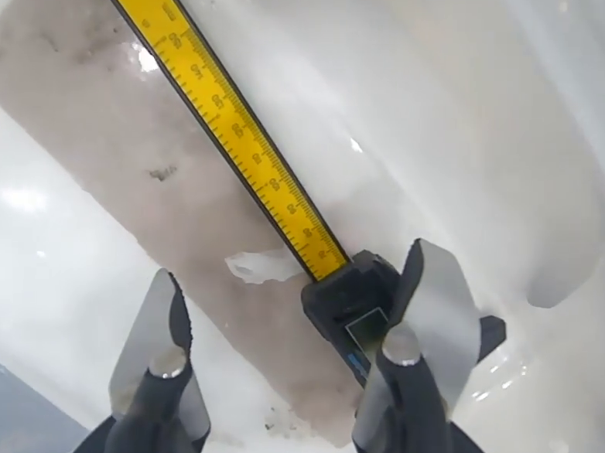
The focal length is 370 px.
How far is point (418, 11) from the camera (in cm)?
10.9
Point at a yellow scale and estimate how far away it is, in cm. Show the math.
Position in the image: (172, 37)
Edge pixels: (211, 133), (247, 108)
Apparent size = sqrt((247 - 211)^2 + (133 - 108)^2) = 44 px
Real size ≈ 1.3 cm
Distance from the camera = focal length * real size / apparent size = 370 * 1.3 / 44 = 10.9 cm
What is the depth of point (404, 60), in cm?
11.4
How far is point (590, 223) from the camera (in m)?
0.138
